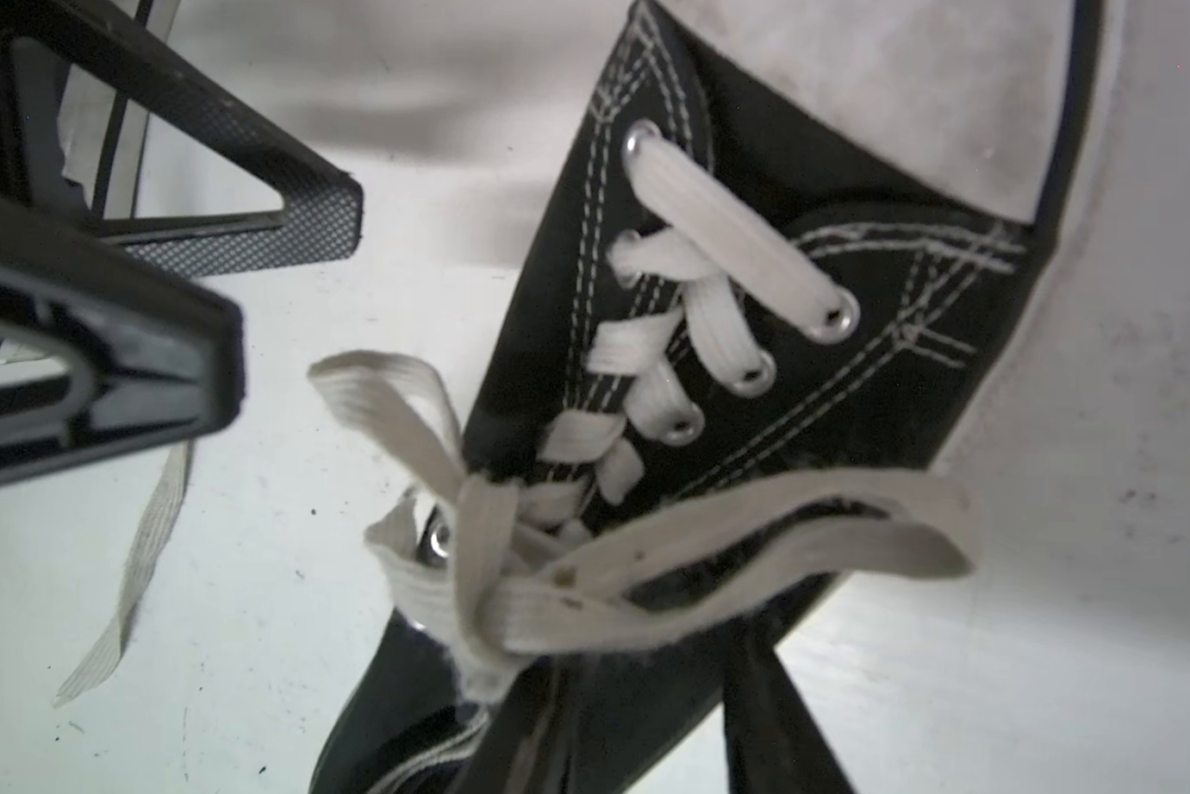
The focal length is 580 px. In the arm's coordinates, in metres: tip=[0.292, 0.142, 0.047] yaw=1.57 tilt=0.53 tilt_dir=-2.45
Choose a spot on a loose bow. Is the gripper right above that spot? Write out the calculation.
Loose bow: at (486, 583)
Spot straight below the gripper: (706, 547)
Offset right in the picture ≈ -0.015 m
Offset up in the picture ≈ 0.019 m (measured parallel to the ground, though from here the point appears below the landing spot)
Picture right, in the arm's axes = (cos(yaw), sin(yaw)) = (cos(1.57), sin(1.57)) = (0.001, 1.000)
Picture up, in the arm's axes = (-sin(yaw), cos(yaw)) = (-1.000, 0.001)
Move = offset right × picture right + offset up × picture up = -0.015 × (0.001, 1.000) + 0.019 × (-1.000, 0.001) = (-0.019, -0.015) m
Target = tip + move = (0.292, 0.142) + (-0.019, -0.015) = (0.273, 0.127) m
Distance to move = √((-0.019)² + (-0.015)²) = 0.024 m
Lined up (within 0.02 m)? 0.024 ≥ 0.02, so no
